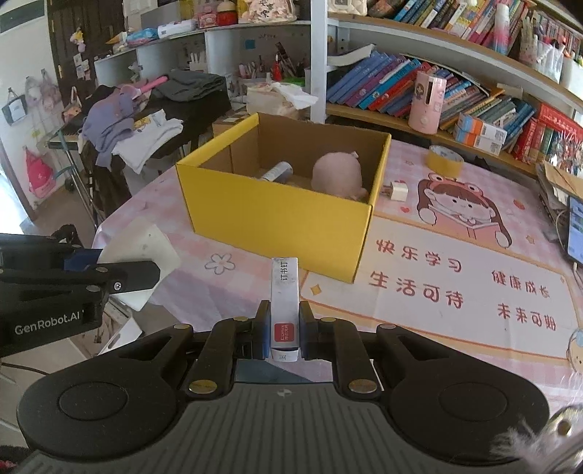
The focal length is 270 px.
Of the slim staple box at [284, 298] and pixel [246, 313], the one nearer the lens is the slim staple box at [284, 298].
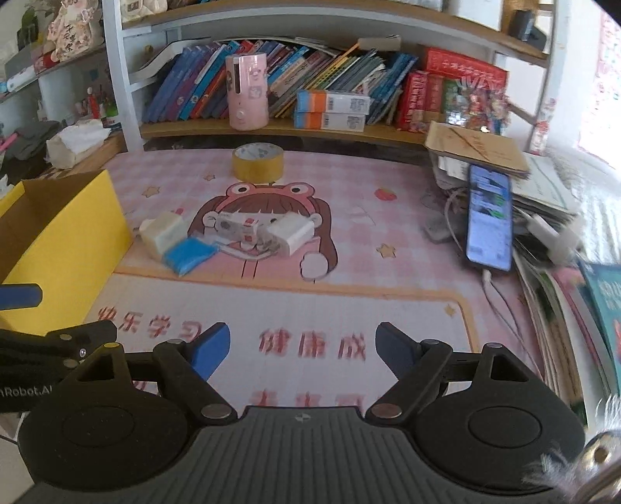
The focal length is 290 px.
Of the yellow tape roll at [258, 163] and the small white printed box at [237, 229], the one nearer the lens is the small white printed box.
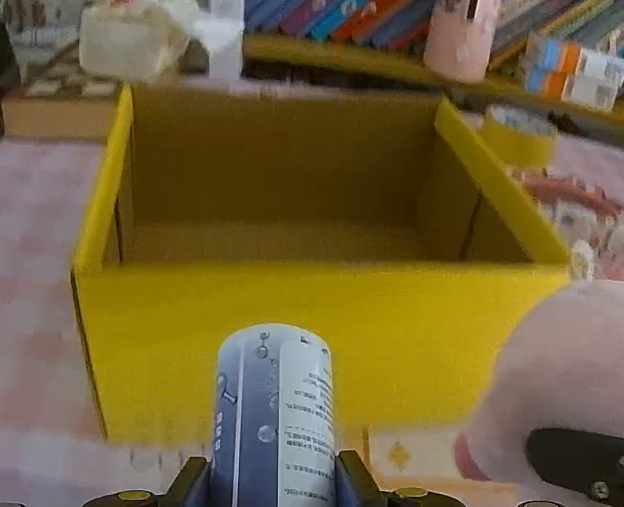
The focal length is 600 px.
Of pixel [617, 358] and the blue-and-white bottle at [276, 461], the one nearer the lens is the blue-and-white bottle at [276, 461].
